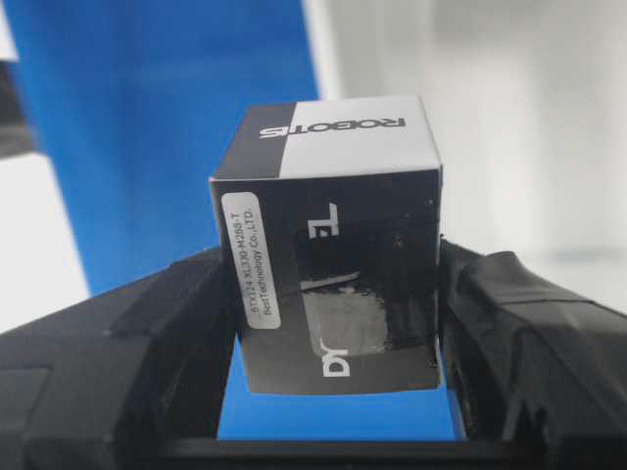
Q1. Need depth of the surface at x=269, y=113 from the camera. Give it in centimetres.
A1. Approximately 16.1 centimetres

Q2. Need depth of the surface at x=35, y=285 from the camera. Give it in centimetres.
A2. Approximately 102.0 centimetres

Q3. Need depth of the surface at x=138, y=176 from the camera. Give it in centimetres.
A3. Approximately 35.4 centimetres

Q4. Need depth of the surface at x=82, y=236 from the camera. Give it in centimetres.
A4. Approximately 37.8 centimetres

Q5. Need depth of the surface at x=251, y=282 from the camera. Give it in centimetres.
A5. Approximately 14.2 centimetres

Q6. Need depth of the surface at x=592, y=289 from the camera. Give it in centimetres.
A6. Approximately 30.6 centimetres

